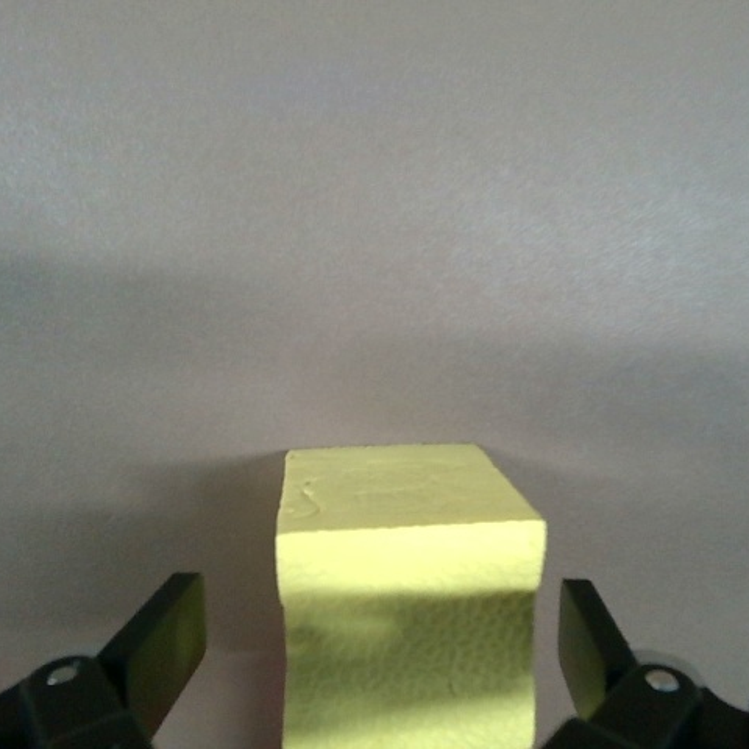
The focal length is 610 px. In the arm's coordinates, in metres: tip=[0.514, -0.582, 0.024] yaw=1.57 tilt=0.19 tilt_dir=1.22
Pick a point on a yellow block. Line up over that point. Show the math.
Yellow block: at (408, 595)
Where the gripper would land: (383, 609)
Offset right in the image ~ 0.001 m
Offset up in the image ~ 0.023 m
Image right, in the arm's axes = (cos(yaw), sin(yaw)) = (cos(1.57), sin(1.57)) = (0.001, 1.000)
Image up, in the arm's axes = (-sin(yaw), cos(yaw)) = (-1.000, 0.001)
Move = offset right * image right + offset up * image up = 0.001 * (0.001, 1.000) + 0.023 * (-1.000, 0.001) = (-0.023, 0.001) m
Target = tip + move = (0.514, -0.582) + (-0.023, 0.001) = (0.491, -0.581) m
Length of the move = sqrt((-0.023)**2 + 0.001**2) = 0.023 m
Already lined up (within 0.02 m)? 0.023 >= 0.02, so no
